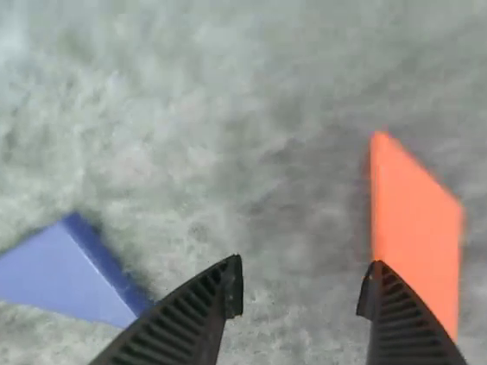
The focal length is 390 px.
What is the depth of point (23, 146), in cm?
12.1
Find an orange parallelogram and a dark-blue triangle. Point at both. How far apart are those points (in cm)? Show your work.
Orange parallelogram: pixel (414, 228), depth ≈ 12.2 cm
Dark-blue triangle: pixel (61, 273), depth ≈ 12.2 cm
Offset in the image plane ≈ 11.1 cm
Depth offset = 12.2 - 12.2 = 0.0 cm
Straight-line distance = sqrt(offset in the image plane^2 + depth offset^2) = sqrt(11.1^2 + 0.0^2) = 11.1 cm
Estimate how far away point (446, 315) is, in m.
0.13
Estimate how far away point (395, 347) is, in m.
0.09
